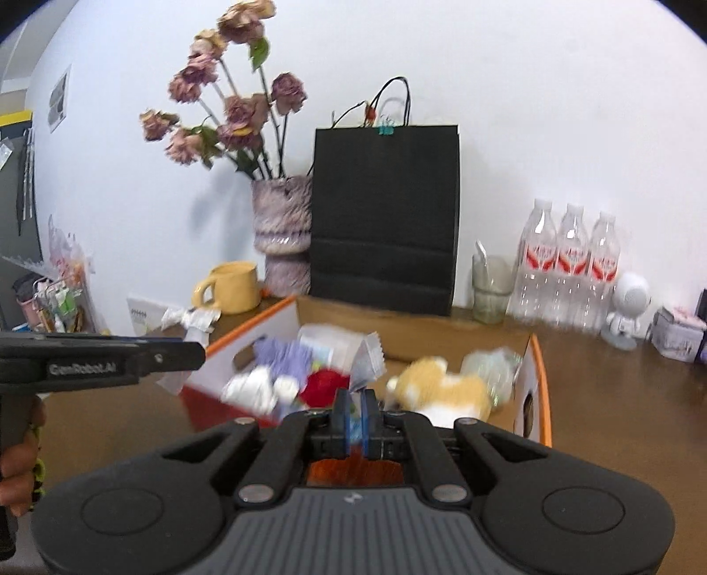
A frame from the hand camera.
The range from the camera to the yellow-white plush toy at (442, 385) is 29.9 centimetres.
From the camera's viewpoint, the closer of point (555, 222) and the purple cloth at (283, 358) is the purple cloth at (283, 358).
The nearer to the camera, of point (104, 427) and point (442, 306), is point (104, 427).
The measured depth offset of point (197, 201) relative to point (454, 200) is 35.4 centimetres.
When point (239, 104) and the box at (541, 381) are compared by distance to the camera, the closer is the box at (541, 381).
